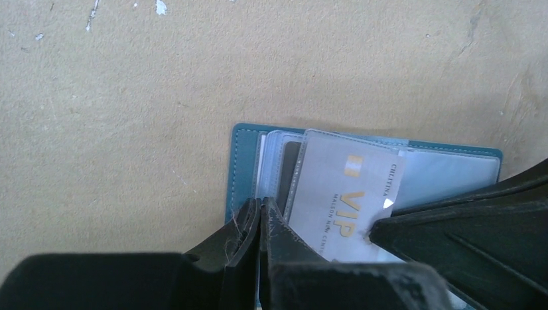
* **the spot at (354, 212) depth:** 6.0 in
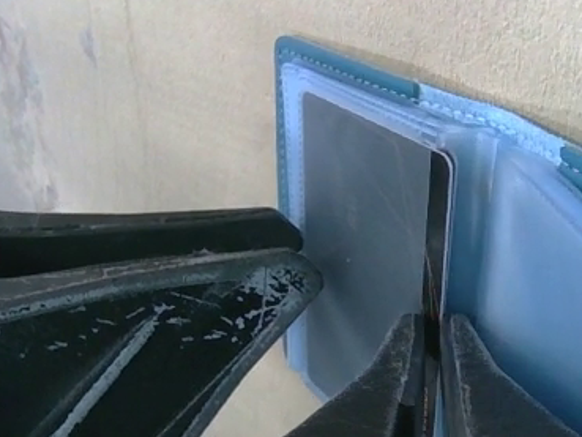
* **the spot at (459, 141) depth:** 5.1 in
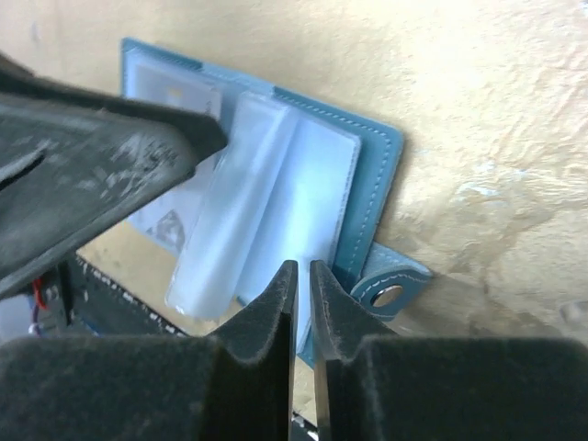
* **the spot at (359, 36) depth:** 5.1 in
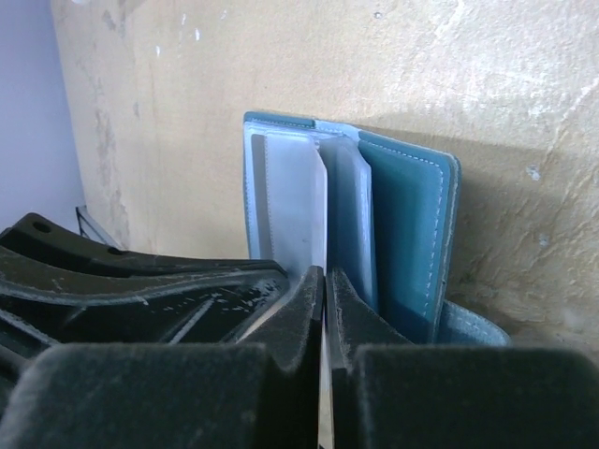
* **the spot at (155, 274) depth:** 7.5 in
